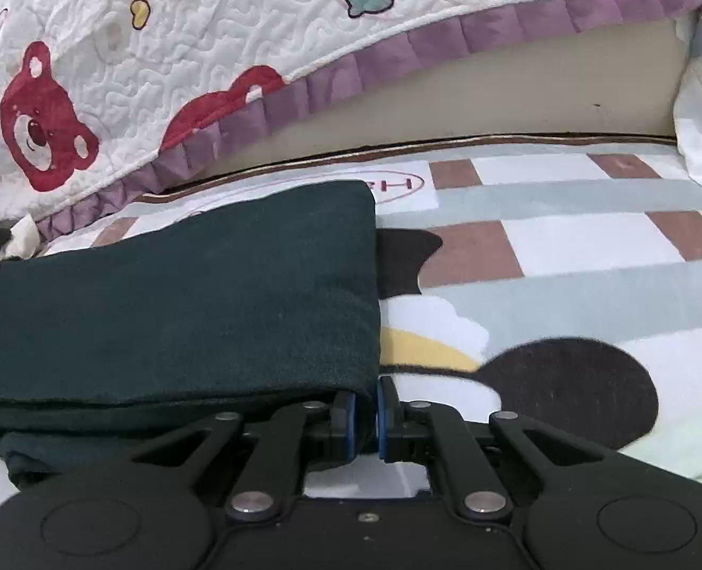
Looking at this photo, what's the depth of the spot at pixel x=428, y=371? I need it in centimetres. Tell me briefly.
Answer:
The spot at pixel x=428, y=371 sits about 19.4 cm away.
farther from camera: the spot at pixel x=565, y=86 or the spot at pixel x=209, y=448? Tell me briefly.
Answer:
The spot at pixel x=565, y=86 is further away.
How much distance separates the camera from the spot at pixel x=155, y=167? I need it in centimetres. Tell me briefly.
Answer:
I'd estimate 47.6 cm.
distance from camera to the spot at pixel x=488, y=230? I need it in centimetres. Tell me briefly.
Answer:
Depth: 28.5 cm.
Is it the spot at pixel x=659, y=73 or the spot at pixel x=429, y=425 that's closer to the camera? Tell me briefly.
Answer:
Should be the spot at pixel x=429, y=425.
